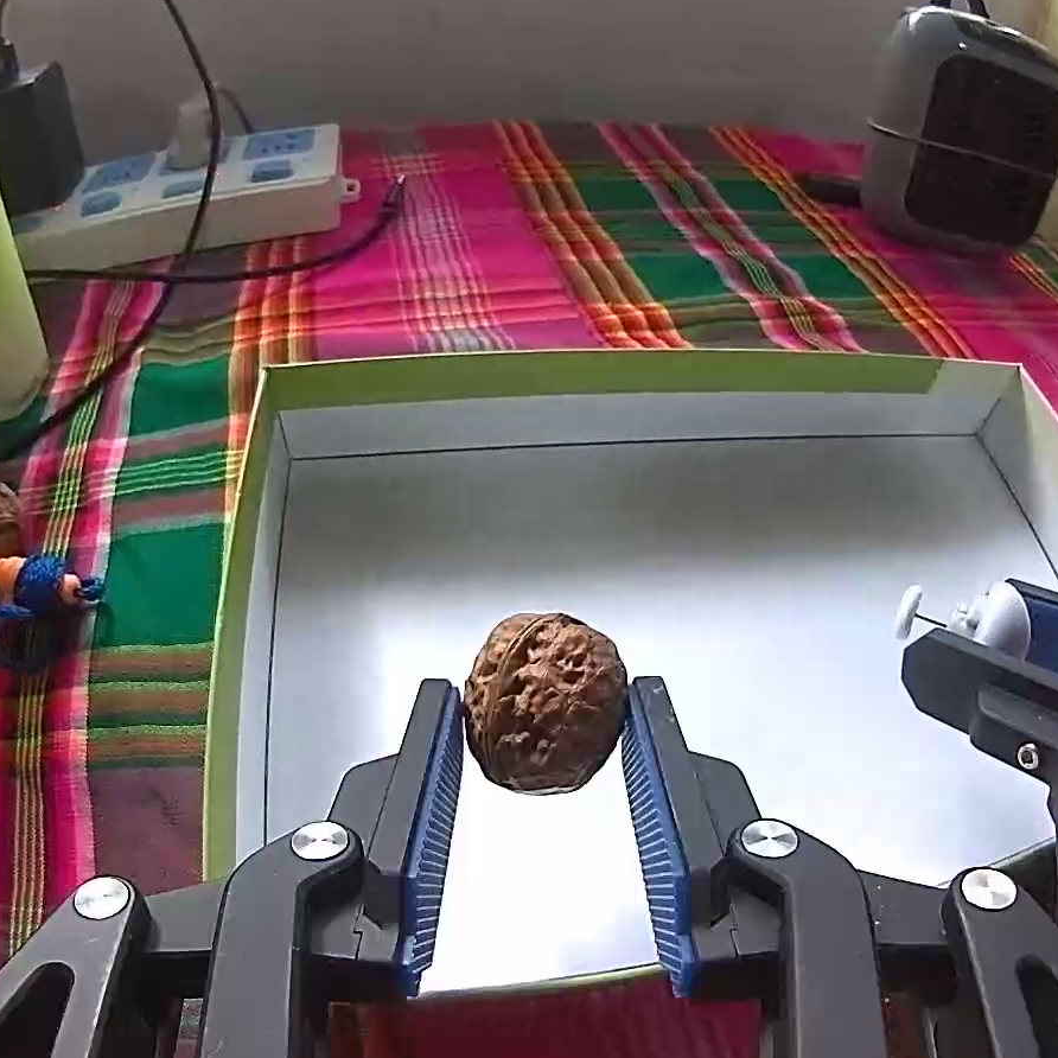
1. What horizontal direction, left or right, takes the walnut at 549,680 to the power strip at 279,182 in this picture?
Left
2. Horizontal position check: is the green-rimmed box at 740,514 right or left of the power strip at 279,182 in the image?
Right
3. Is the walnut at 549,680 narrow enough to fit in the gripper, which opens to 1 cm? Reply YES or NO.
NO
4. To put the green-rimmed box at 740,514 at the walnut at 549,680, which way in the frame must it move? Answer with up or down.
Down
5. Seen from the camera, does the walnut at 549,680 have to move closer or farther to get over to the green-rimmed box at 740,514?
Farther
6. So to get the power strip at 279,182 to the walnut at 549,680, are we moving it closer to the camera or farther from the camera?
Closer
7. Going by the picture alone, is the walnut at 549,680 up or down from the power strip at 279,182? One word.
Down
